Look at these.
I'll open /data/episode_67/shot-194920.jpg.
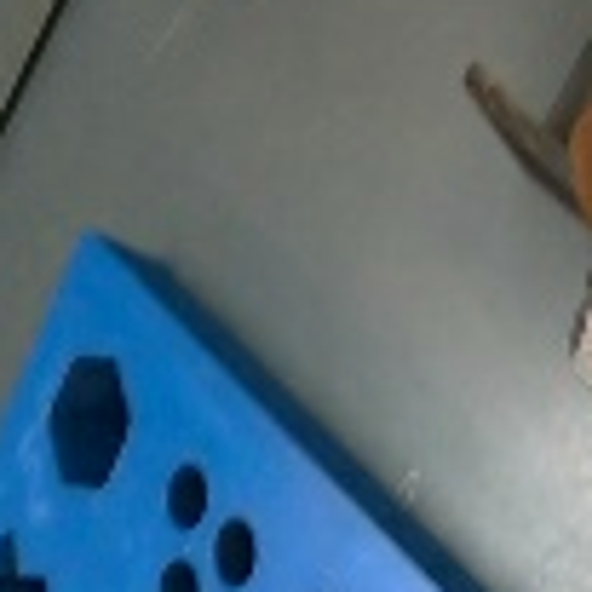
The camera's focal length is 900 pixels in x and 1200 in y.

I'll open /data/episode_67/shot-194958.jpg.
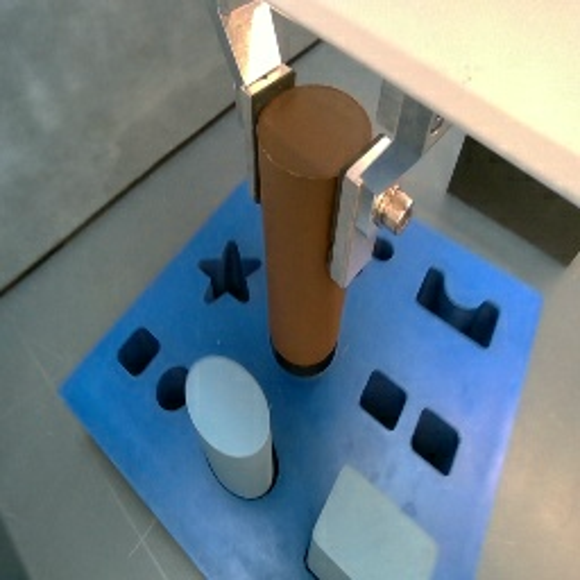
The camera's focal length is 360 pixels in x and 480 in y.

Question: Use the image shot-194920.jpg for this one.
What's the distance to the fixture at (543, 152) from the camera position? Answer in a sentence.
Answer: It's roughly 0.279 metres from the lens.

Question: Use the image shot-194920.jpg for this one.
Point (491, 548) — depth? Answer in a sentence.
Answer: It's 0.330 metres away.

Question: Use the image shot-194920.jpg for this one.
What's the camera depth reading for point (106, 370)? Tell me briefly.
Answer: 0.392 metres from the camera.

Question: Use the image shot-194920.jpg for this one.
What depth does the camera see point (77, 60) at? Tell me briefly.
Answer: 0.469 metres.

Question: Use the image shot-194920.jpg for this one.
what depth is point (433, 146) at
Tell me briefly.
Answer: Depth: 0.364 metres.

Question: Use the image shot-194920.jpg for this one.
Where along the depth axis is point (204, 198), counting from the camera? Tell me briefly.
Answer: Around 0.417 metres.

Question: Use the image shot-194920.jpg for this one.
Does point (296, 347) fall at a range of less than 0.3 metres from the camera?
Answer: no

